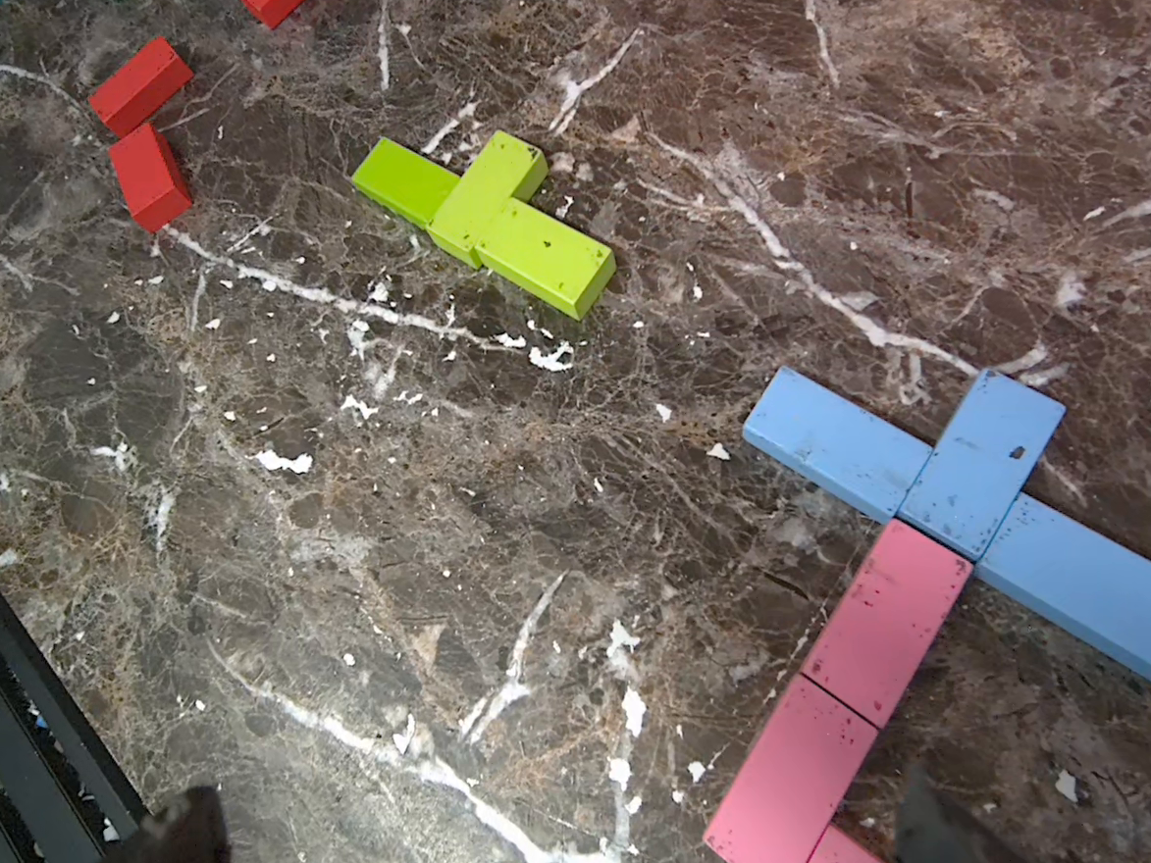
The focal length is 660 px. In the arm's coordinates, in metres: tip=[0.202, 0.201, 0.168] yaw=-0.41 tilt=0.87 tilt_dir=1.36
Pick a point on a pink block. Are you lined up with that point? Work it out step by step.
Pink block: at (814, 740)
Where the gripper would land if lowered straight down: (657, 766)
Gap right in the picture ≈ 0.054 m
Gap up in the picture ≈ 0.009 m
Picture right, in the arm's axes = (cos(yaw), sin(yaw)) = (cos(-0.41), sin(-0.41)) = (0.917, -0.399)
Picture up, in the arm's axes = (-sin(yaw), cos(yaw)) = (0.399, 0.917)
Move = gap right × picture right + gap up × picture up = 0.054 × (0.917, -0.399) + 0.009 × (0.399, 0.917) = (0.053, -0.013) m
Goal = tip + move = (0.202, 0.201) + (0.053, -0.013) = (0.255, 0.188) m
Length of the move = √(0.053² + (-0.013)²) = 0.055 m
Lined up (within 0.02 m)? 0.055 ≥ 0.02, so no
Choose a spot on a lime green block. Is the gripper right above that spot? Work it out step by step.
Lime green block: at (534, 250)
Where the gripper would land if lowered straight down: (657, 766)
Gap right in the picture ≈ -0.044 m
Gap up in the picture ≈ 0.199 m
Picture right, in the arm's axes = (cos(yaw), sin(yaw)) = (cos(-0.41), sin(-0.41)) = (0.917, -0.399)
Picture up, in the arm's axes = (-sin(yaw), cos(yaw)) = (0.399, 0.917)
Move = gap right × picture right + gap up × picture up = -0.044 × (0.917, -0.399) + 0.199 × (0.399, 0.917) = (0.039, 0.200) m
Goal = tip + move = (0.202, 0.201) + (0.039, 0.200) = (0.241, 0.401) m
Length of the move = √(0.039² + 0.200²) = 0.204 m
Lined up (within 0.02 m)? 0.204 ≥ 0.02, so no
